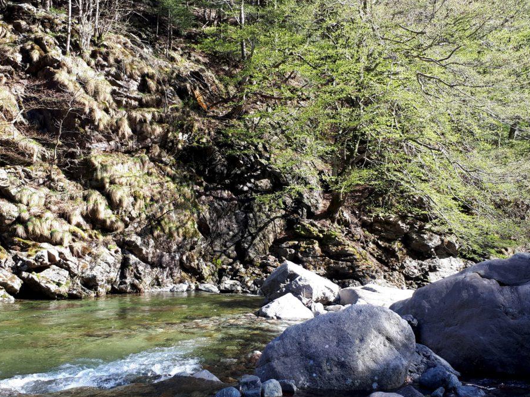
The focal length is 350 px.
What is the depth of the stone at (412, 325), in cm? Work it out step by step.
Opposite edges: (404, 315), (419, 341)
True size ≈ 45.3 cm
Size in the image = √((419 − 404)² + (341 − 315)²) = 30 px
Depth = focal length × true size ÷ size in the image = 350 × 45.3 ÷ 30 = 528.5 cm
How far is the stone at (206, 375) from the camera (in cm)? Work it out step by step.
Opposite edges: (192, 374), (220, 380)
True size ≈ 31.8 cm
Size in the image = √((220 − 192)² + (380 − 374)²) = 29 px
Depth = focal length × true size ÷ size in the image = 350 × 31.8 ÷ 29 = 383.8 cm
